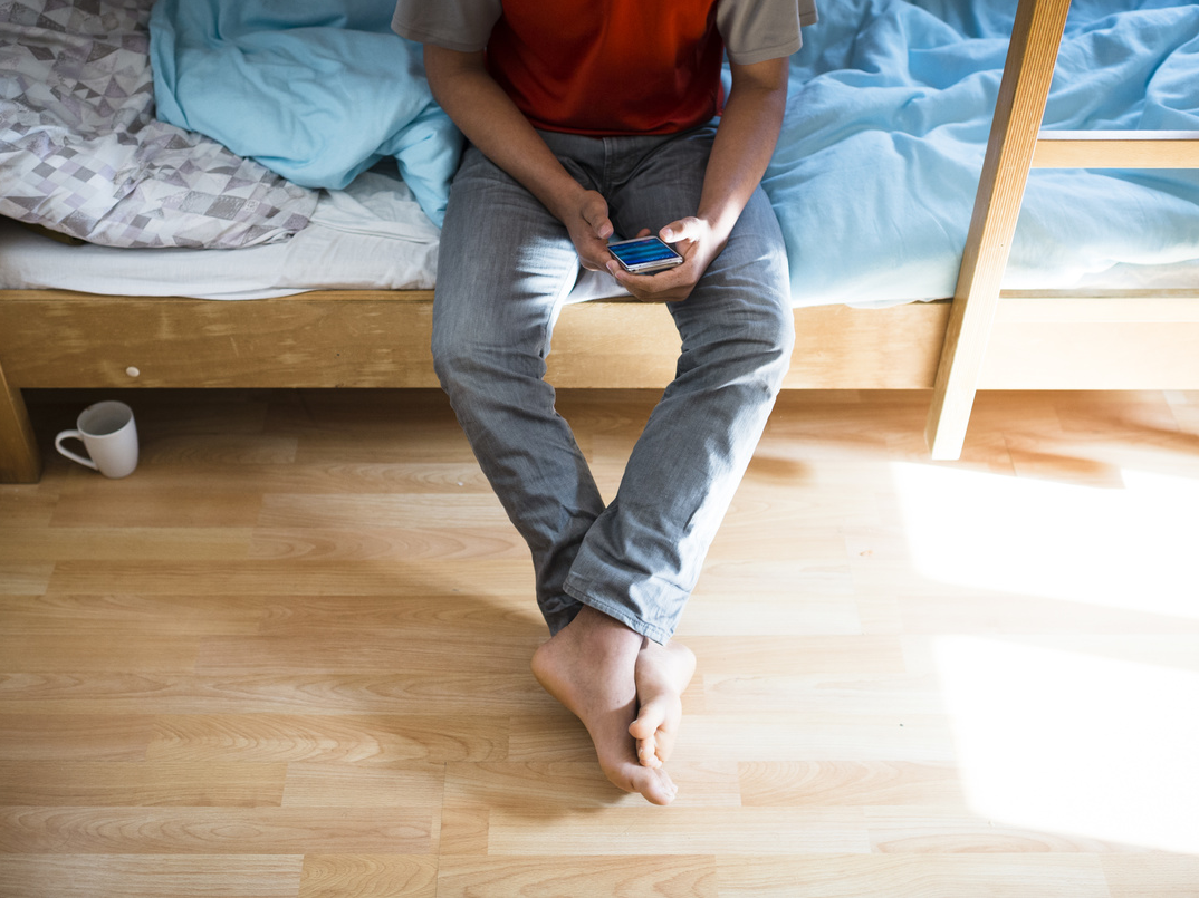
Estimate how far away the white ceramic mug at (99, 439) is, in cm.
158.3
